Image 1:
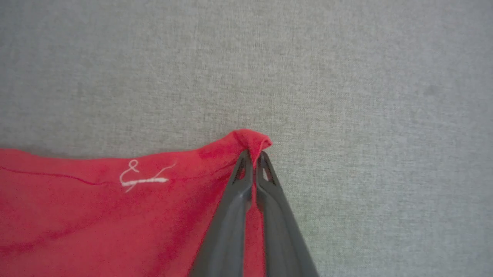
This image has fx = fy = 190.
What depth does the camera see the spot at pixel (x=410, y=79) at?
0.134 m
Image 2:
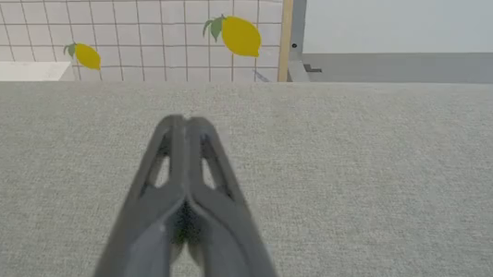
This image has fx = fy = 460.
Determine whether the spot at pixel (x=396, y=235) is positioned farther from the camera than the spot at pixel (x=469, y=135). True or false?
false
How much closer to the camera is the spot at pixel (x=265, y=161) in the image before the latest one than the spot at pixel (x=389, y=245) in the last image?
0.192 m
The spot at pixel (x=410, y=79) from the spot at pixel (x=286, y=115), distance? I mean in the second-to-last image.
0.098 m
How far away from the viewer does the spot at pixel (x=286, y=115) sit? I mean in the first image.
0.121 m
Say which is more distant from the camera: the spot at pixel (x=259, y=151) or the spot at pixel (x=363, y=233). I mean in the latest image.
the spot at pixel (x=259, y=151)
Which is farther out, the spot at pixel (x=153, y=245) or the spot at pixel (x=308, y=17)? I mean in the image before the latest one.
the spot at pixel (x=308, y=17)
